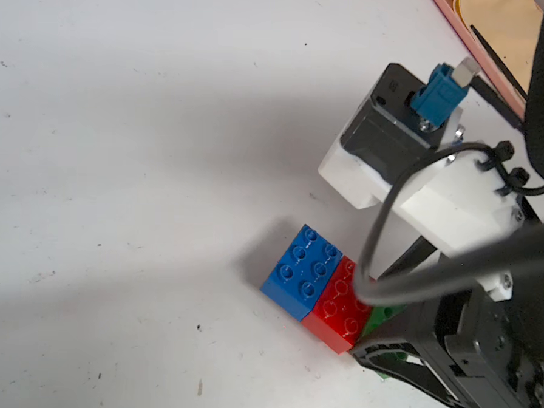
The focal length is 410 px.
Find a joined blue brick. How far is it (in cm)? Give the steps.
Position in the image: (300, 275)
Edge pixels: (281, 306), (325, 241)
Apparent span = √((325 - 281)² + (306 - 241)²) = 78 px
True span ≈ 5.1 cm
Depth = focal length × true span / apparent span = 410 × 5.1 / 78 = 26.8 cm
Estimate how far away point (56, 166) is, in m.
0.266
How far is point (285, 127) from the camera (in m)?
0.363
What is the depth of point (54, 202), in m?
0.254
